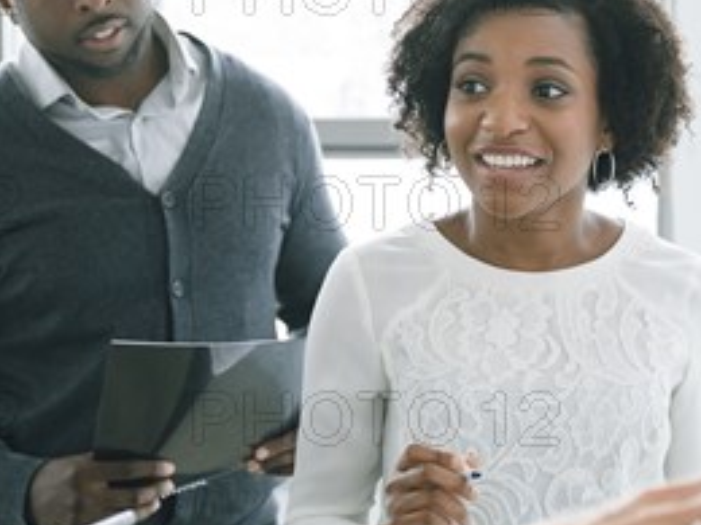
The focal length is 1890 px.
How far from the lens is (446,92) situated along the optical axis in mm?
2007

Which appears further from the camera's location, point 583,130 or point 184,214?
point 184,214

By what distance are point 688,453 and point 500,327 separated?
22 centimetres

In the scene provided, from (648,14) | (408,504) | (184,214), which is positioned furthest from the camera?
(184,214)

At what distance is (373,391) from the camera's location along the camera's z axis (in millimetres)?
1808

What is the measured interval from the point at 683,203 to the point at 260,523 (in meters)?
1.26

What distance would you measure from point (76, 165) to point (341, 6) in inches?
55.4

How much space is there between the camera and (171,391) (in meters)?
2.07

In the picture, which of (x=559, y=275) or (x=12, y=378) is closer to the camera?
(x=559, y=275)

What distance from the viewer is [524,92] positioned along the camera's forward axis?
1.89 meters

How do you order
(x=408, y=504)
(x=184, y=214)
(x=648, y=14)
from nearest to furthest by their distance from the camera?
(x=408, y=504), (x=648, y=14), (x=184, y=214)

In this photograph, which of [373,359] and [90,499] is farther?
[90,499]

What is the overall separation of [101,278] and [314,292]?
30 cm

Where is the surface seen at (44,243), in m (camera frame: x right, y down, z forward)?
(-0.37, -0.02, 2.34)

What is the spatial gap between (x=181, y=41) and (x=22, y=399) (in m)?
0.51

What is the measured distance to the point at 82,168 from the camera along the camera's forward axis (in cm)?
235

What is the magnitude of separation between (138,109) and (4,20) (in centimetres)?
134

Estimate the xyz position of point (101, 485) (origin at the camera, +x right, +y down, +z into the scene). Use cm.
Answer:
(-28, 25, 217)

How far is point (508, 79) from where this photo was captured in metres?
1.89

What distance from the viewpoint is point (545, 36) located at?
1.91 meters

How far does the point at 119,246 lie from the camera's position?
7.68ft

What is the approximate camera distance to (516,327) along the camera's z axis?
179 cm

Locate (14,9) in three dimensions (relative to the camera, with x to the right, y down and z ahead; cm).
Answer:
(-42, -32, 240)
